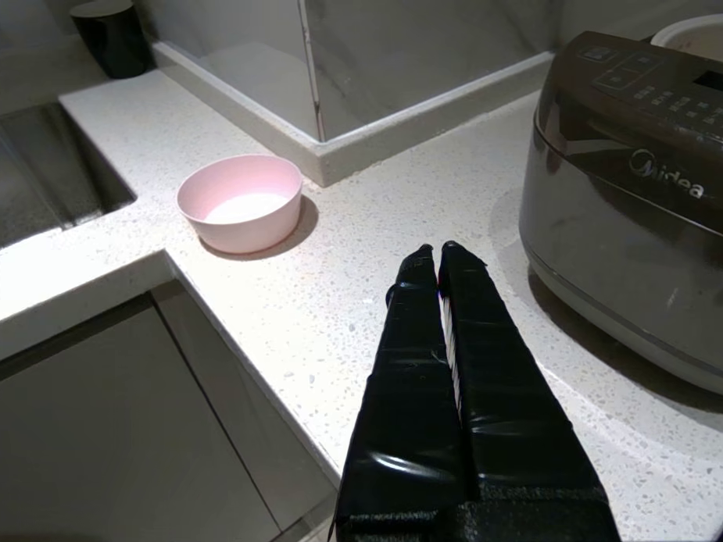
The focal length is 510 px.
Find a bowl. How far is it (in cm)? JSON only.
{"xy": [239, 194], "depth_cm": 54.8}
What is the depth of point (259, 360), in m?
0.391
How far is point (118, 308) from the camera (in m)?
0.506
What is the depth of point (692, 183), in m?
0.250
